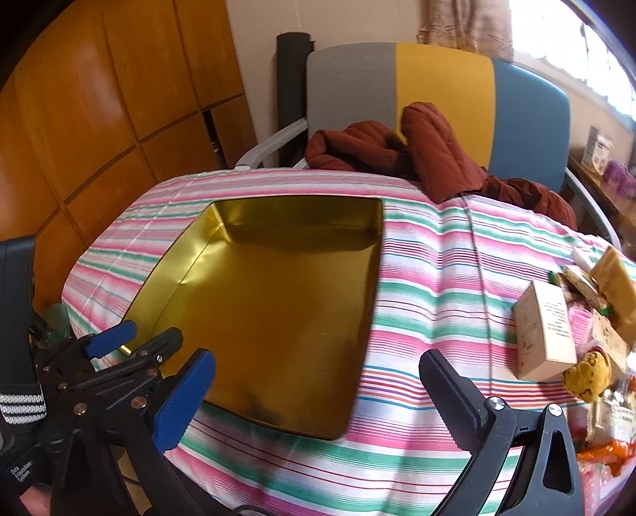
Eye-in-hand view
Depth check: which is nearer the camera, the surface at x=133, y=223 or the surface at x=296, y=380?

The surface at x=296, y=380.

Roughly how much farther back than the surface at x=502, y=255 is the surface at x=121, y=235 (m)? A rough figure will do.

0.20 m.

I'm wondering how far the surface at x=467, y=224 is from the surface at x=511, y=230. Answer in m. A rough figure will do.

0.09 m.

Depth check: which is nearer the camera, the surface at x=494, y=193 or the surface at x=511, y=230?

The surface at x=511, y=230.

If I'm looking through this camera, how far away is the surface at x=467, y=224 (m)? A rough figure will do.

0.32 m.

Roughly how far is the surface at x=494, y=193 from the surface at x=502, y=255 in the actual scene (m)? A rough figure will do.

0.25 m.

